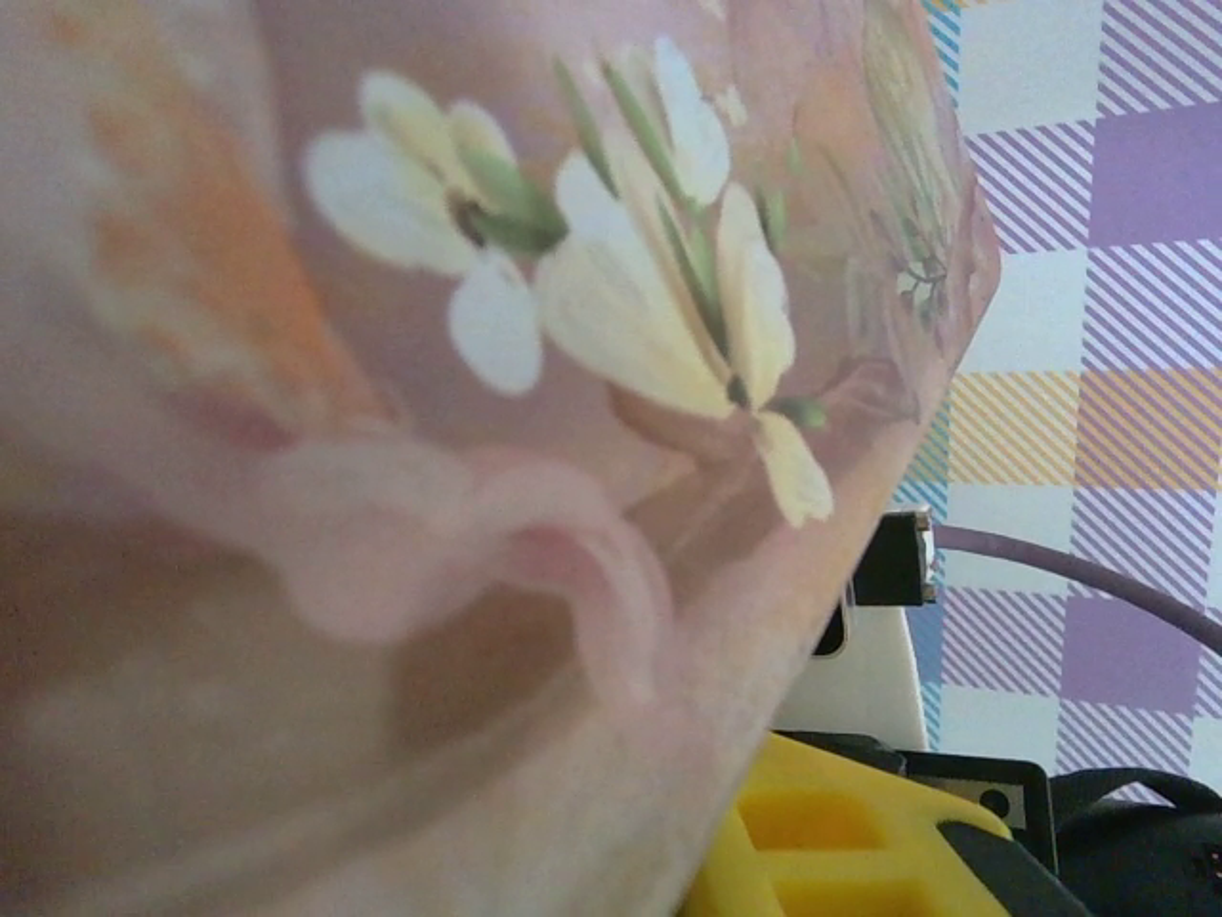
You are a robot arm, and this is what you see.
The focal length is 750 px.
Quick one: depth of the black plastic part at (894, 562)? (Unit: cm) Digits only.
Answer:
18.1
